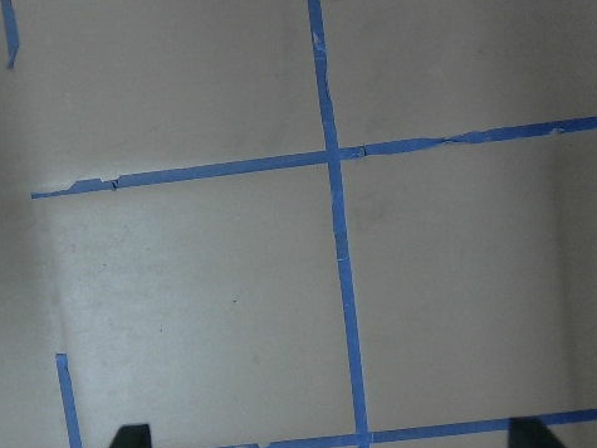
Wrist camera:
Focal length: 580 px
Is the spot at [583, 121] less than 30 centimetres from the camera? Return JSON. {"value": false}
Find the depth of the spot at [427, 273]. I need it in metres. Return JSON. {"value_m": 0.477}
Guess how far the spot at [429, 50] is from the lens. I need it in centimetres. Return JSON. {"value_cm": 45.7}
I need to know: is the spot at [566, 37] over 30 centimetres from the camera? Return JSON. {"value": true}
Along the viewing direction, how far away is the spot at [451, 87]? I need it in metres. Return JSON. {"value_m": 0.460}
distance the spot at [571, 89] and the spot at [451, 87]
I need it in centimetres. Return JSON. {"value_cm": 9.3}
